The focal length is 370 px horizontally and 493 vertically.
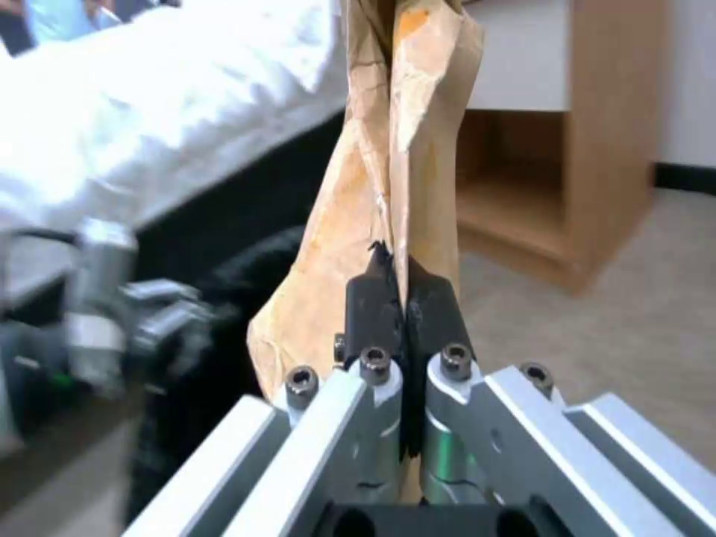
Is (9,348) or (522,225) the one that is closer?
(9,348)

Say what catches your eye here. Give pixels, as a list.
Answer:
- paper bag (403,134)

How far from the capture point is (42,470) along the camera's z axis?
806 millimetres

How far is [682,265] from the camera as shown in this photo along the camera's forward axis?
0.680 m

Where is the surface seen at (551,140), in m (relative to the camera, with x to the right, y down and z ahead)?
(0.508, -0.254, 0.951)

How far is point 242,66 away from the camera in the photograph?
26.96 inches

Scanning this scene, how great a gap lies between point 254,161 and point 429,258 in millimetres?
674

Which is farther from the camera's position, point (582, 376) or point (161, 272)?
point (161, 272)

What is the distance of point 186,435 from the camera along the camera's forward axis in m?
0.319

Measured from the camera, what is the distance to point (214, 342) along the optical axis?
0.327 m

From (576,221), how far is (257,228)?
639mm

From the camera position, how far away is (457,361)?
0.295 ft

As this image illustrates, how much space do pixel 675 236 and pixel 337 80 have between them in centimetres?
73.3

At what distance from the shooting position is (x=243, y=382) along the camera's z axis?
0.349 m

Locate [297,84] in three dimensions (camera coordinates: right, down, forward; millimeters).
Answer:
(-121, -273, 716)

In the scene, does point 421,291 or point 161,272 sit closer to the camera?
point 421,291

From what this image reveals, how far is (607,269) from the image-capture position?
0.731 m

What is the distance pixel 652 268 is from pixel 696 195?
246mm
